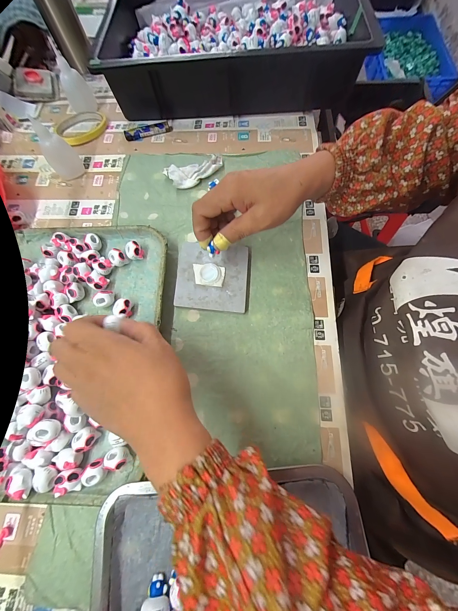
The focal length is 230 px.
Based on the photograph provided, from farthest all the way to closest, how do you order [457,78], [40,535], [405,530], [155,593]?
[457,78] → [405,530] → [40,535] → [155,593]

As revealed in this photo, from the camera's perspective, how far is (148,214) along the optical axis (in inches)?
14.64

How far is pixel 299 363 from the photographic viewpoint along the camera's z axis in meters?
0.30

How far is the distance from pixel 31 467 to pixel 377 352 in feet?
1.31

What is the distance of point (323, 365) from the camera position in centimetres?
29.7

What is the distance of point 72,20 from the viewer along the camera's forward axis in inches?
18.02

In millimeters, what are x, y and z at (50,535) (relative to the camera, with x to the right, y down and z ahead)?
(-192, 247, 251)

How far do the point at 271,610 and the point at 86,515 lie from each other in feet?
0.80

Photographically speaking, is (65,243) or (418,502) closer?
(418,502)

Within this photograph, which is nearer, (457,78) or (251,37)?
(251,37)

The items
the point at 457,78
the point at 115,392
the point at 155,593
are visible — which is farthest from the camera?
the point at 457,78

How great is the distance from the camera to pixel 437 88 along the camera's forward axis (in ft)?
4.29

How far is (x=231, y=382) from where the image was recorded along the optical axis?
0.29 meters

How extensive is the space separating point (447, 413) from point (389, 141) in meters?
0.27

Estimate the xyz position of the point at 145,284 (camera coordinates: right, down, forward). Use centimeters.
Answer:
(-11.9, -3.0, 33.2)

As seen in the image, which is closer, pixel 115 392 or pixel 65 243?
pixel 115 392

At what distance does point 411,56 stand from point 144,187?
2.09 m

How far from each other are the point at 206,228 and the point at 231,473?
0.767 feet

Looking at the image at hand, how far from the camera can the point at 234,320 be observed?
31.9 cm

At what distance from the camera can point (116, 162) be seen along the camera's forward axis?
0.40 metres

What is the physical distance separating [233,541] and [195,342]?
0.672 feet

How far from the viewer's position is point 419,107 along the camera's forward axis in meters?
0.25

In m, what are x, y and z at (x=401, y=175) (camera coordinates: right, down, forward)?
(0.190, -0.144, 0.259)
